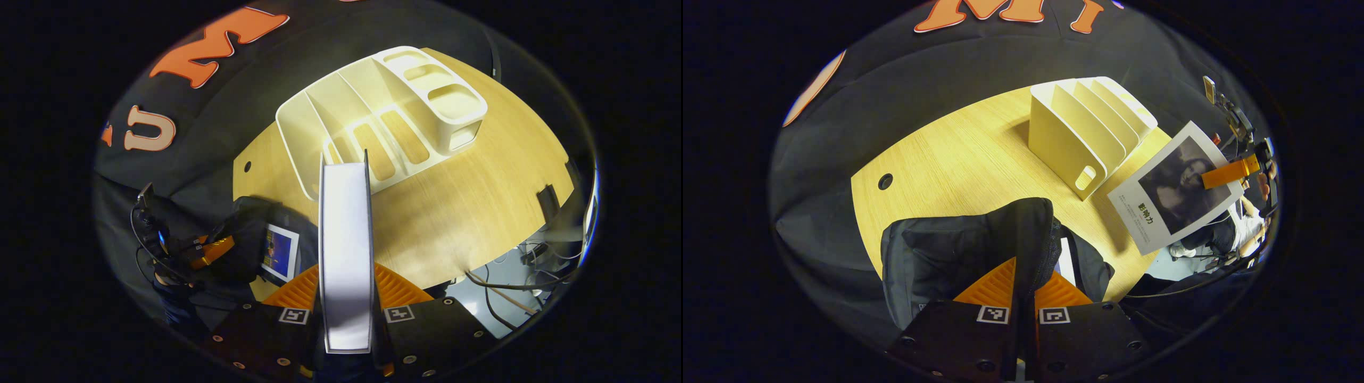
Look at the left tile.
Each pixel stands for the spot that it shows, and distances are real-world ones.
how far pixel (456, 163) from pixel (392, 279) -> 29.7 centimeters
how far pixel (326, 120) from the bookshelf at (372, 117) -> 14.8 centimeters
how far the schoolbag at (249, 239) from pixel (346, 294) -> 41.0 centimeters
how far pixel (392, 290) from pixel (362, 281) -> 2.2 centimeters
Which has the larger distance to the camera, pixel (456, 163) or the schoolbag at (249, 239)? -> the schoolbag at (249, 239)
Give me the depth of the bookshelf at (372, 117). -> 39.8 centimeters
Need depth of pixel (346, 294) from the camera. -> 9.9 centimeters
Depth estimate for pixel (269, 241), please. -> 44.2 centimeters
